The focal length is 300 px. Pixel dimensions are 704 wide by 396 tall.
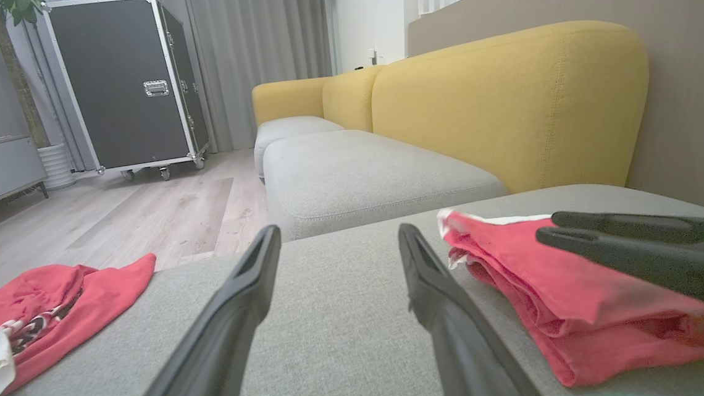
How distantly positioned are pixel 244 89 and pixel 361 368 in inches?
142.48

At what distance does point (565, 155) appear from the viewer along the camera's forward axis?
716 millimetres

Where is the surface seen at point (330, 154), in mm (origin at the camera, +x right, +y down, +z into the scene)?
(-72, -146, 1028)

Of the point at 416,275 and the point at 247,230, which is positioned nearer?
the point at 416,275

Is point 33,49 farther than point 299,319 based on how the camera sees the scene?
Yes

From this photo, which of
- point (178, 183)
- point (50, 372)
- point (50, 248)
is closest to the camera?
point (50, 372)

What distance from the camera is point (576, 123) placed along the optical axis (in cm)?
69.0

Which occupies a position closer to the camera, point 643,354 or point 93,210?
point 643,354

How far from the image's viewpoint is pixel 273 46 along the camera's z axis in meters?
3.34

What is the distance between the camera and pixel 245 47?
324.7 cm

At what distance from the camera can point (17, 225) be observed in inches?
65.52

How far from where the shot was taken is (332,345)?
0.24 m

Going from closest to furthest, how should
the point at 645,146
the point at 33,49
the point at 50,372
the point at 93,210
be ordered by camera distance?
1. the point at 50,372
2. the point at 645,146
3. the point at 93,210
4. the point at 33,49

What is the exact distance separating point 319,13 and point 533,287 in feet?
12.64

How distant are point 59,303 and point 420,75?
3.935 feet

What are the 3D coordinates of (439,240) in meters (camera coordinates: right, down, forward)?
(0.111, 0.055, 0.388)

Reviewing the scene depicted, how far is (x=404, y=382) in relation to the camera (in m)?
0.21

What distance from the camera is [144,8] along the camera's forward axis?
1999mm

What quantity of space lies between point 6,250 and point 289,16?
124.10 inches

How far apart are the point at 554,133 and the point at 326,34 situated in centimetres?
334.3

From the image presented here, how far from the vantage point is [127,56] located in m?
2.05

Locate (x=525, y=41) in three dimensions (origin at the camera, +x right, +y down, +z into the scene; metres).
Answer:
(0.419, -0.379, 0.747)

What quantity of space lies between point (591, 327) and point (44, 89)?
4.16m
